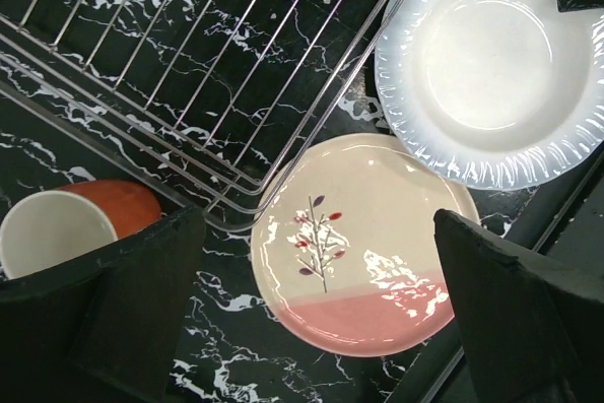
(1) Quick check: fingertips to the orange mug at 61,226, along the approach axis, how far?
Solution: 3.2 inches.
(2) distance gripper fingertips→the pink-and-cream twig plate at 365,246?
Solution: 8.9 inches.
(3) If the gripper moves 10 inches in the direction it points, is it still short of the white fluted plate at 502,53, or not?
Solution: No.
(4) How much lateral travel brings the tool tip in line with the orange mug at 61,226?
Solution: Left: 8.3 inches.
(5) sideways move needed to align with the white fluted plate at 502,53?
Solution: Right: 6.0 inches.
